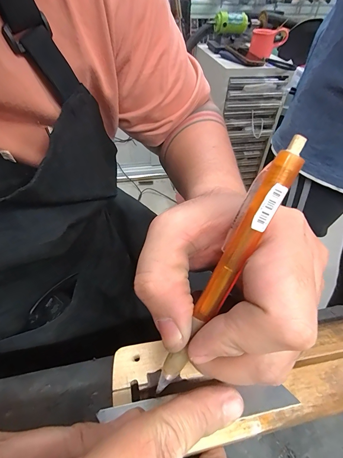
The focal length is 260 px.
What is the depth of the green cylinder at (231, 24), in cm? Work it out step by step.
Edge pixels: (213, 22), (248, 23)
True size parallel to the image plane ≈ 14.3 cm
Apparent size = √((248 - 213)² + (23 - 22)²) = 35 px
Depth = focal length · true size / apparent size = 260 · 14.3 / 35 = 106.2 cm
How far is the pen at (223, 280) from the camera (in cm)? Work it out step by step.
Edge pixels: (300, 135), (157, 391)
True size parallel to the image plane ≈ 13.5 cm
Apparent size = √((300 - 157)² + (391 - 135)²) = 293 px
Depth = focal length · true size / apparent size = 260 · 13.5 / 293 = 12.0 cm
